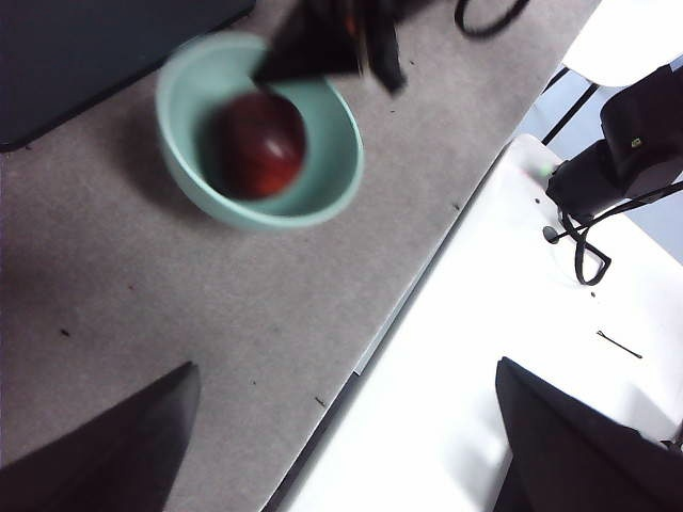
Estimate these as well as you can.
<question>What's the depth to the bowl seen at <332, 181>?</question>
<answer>Approximately 34.3 centimeters</answer>
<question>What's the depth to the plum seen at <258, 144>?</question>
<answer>Approximately 30.1 centimeters</answer>
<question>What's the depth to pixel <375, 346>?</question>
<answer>Approximately 36.2 centimeters</answer>
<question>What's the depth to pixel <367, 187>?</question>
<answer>Approximately 40.7 centimeters</answer>
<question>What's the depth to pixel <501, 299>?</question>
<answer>Approximately 42.3 centimeters</answer>
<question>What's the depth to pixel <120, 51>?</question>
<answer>Approximately 35.1 centimeters</answer>
